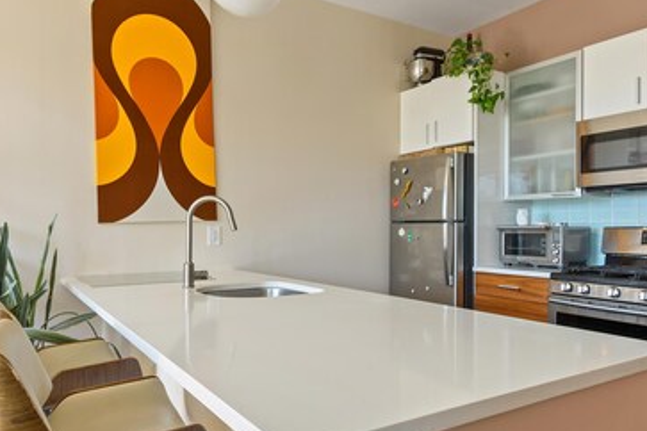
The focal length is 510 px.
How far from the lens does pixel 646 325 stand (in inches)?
91.4

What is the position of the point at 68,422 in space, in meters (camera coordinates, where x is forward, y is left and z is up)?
(1.26, 0.62, -0.51)

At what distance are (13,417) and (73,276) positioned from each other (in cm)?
187

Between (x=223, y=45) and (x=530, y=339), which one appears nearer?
(x=530, y=339)

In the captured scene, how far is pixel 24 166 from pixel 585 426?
2.66 meters

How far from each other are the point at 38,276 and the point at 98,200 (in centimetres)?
54

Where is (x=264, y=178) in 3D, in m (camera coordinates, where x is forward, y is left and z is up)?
(3.28, 0.37, 0.23)

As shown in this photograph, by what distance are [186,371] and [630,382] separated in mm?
842

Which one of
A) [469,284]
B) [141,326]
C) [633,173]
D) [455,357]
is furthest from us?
[469,284]

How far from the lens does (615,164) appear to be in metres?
2.78

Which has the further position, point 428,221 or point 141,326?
point 428,221

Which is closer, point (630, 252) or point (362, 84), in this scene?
point (630, 252)

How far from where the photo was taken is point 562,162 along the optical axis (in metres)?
3.11

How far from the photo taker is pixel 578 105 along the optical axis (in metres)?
2.96

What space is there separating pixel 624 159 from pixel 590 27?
976 mm

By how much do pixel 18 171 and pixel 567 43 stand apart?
331 centimetres

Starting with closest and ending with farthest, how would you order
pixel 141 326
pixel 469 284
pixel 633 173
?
pixel 141 326
pixel 633 173
pixel 469 284

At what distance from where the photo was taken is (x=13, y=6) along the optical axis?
2596mm

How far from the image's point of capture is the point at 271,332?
123cm

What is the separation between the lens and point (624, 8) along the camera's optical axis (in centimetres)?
301

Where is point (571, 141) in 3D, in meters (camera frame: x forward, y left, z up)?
(3.05, -1.49, 0.44)

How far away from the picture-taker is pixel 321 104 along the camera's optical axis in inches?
139

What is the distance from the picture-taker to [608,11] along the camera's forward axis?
122 inches
